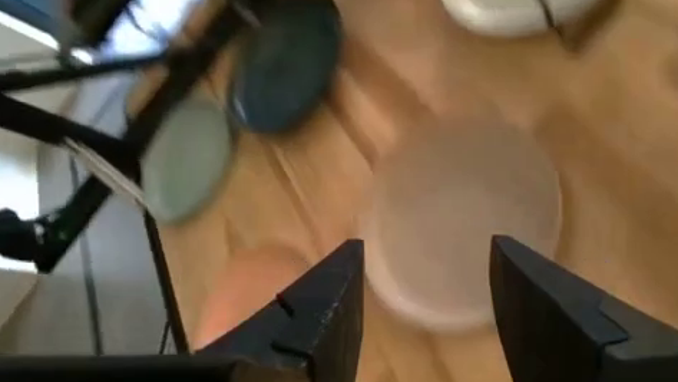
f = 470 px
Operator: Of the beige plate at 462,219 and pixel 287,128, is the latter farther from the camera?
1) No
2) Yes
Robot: 2) Yes
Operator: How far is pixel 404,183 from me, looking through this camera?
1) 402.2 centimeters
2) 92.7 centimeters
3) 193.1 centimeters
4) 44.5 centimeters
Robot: 4) 44.5 centimeters
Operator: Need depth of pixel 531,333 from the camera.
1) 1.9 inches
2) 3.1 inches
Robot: 2) 3.1 inches
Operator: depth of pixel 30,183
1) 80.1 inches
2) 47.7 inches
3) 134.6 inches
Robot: 3) 134.6 inches
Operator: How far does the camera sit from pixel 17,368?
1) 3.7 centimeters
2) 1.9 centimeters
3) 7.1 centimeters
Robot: 1) 3.7 centimeters
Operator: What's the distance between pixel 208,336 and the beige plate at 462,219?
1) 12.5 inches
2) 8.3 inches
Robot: 1) 12.5 inches
